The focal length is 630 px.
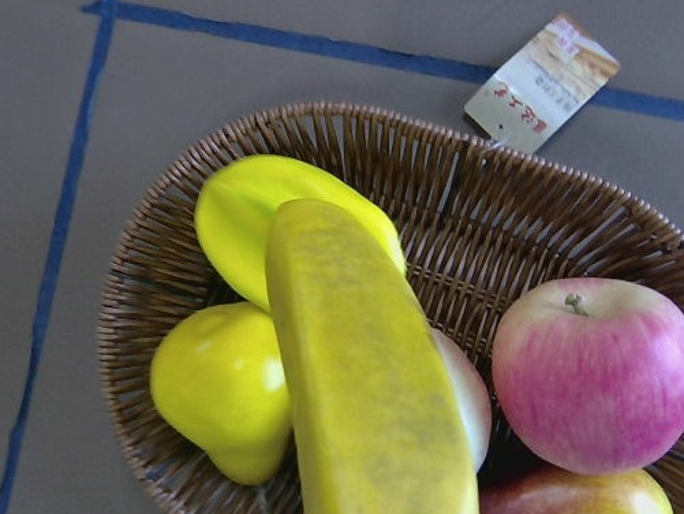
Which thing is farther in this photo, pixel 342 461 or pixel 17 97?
pixel 17 97

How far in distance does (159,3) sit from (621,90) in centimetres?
26.0

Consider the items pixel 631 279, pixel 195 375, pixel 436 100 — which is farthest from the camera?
pixel 436 100

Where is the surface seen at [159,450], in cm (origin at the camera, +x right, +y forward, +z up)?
(-9.4, 32.3, -9.9)

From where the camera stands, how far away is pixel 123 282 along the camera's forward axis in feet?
1.057

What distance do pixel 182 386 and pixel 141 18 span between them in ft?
0.712

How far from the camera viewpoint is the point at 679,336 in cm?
25.3

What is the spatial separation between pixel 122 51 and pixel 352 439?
1.042 feet

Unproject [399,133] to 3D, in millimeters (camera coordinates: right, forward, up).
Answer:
(27, 301, 59)

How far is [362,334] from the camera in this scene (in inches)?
5.44

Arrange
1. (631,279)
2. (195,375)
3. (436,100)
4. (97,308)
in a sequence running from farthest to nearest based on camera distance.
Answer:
(97,308) → (436,100) → (631,279) → (195,375)

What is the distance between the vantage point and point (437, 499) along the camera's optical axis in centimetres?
11.5

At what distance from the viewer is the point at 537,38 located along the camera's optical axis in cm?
33.2

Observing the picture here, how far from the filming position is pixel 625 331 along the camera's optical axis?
253mm

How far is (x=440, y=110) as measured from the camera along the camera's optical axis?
34.2cm

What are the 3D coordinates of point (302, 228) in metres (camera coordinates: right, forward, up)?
(-0.010, 0.165, 0.007)

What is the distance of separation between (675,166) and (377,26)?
0.172 meters

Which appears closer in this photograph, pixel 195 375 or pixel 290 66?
pixel 195 375

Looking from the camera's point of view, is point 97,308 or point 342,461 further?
point 97,308

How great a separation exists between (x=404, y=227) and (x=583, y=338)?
4.51 inches

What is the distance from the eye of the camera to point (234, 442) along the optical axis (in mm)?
295

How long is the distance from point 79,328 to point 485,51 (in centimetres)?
27.7

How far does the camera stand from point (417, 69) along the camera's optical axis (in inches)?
13.54
